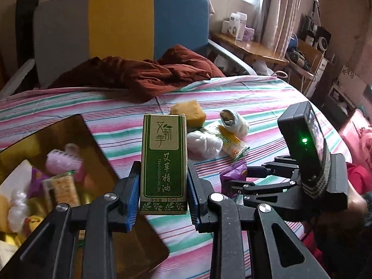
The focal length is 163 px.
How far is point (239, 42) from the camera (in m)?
1.033
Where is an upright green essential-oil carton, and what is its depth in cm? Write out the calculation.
Location: (165, 163)
Edges: (141, 164), (187, 164)
Size in the image = 187 - 141 = 46 px
Real size ≈ 2.9 cm
Distance from the camera = focal length · real size / size in the image = 163 · 2.9 / 46 = 10.3 cm
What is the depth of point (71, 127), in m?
0.284
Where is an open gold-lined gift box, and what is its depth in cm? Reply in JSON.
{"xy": [31, 139], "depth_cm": 23.6}
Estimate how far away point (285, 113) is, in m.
0.121
